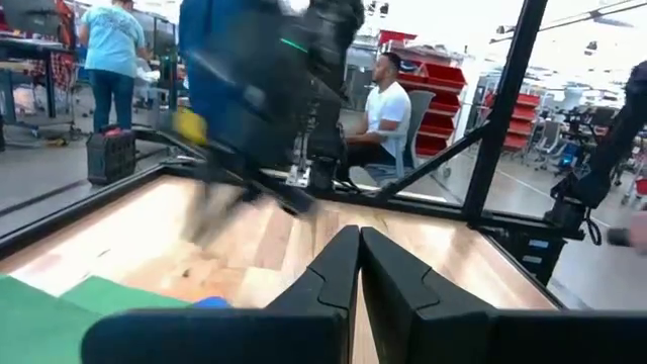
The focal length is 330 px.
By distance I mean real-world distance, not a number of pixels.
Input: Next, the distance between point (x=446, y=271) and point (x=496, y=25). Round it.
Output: Around 425 centimetres, point to point.
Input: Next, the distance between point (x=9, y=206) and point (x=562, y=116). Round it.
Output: Around 591 centimetres, point to point.
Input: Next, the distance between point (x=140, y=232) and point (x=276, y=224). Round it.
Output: Around 21 centimetres, point to point.
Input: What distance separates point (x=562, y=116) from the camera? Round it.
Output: Close to 440 centimetres.
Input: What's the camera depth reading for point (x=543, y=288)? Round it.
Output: The camera is 51 centimetres from point (x=543, y=288).
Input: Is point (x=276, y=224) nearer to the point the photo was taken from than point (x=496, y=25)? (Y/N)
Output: Y
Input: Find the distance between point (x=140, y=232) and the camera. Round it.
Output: Maybe 49 centimetres.
